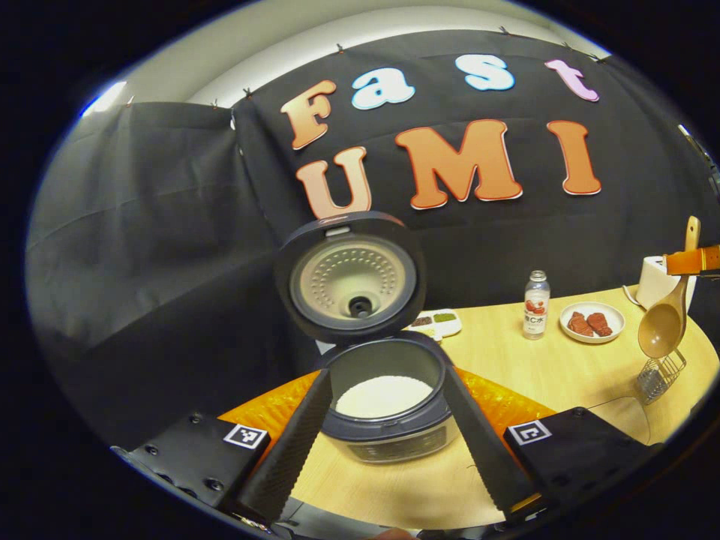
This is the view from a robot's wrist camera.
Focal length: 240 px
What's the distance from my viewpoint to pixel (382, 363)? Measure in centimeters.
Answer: 42 cm
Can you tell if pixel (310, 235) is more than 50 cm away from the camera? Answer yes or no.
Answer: no
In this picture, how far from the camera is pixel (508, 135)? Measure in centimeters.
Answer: 51 cm
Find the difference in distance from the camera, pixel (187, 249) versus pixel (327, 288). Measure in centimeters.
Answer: 27 cm
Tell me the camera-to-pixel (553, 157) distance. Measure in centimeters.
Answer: 46 cm
